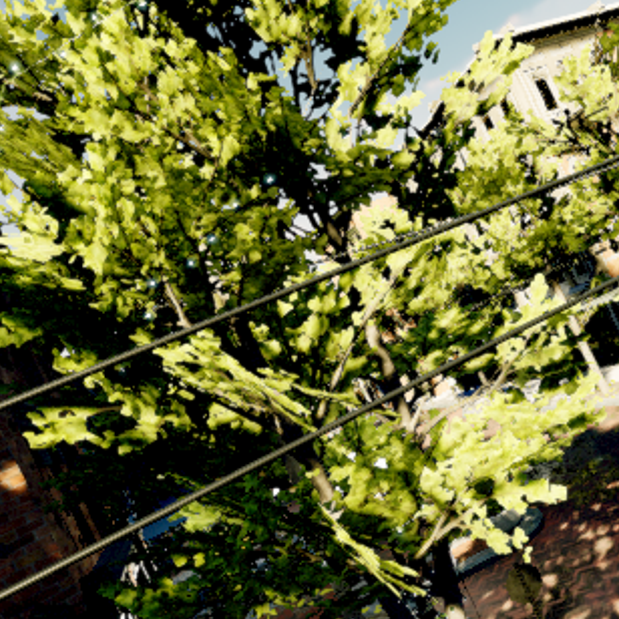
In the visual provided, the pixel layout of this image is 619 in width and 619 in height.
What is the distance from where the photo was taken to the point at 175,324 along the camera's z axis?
20.0 ft

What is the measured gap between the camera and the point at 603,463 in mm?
15326

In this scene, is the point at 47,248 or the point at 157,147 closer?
the point at 157,147

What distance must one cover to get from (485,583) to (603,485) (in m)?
3.98

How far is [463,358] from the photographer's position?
2.67 metres

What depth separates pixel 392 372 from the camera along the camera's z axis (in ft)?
25.4

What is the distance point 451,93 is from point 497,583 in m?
9.32

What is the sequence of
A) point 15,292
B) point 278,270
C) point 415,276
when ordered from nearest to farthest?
point 15,292 < point 278,270 < point 415,276

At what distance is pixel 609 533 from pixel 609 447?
534 cm

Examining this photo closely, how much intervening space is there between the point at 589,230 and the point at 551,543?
362 inches

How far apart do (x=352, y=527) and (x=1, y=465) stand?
3503 millimetres

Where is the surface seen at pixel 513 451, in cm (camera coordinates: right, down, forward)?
(192, 134, 575)

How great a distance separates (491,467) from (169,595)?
123 inches

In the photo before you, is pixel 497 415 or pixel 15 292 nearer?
pixel 15 292

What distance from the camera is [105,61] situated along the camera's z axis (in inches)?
220

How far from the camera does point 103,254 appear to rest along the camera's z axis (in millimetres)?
5124

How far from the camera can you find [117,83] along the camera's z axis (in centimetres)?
568

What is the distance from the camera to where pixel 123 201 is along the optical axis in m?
5.28

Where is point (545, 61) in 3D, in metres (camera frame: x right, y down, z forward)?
(9.93, -10.39, 25.77)

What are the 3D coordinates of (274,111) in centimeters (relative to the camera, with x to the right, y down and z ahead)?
(-25, -174, 593)

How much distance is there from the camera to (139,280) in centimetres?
555

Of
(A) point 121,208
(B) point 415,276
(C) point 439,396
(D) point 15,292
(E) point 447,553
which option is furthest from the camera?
(C) point 439,396
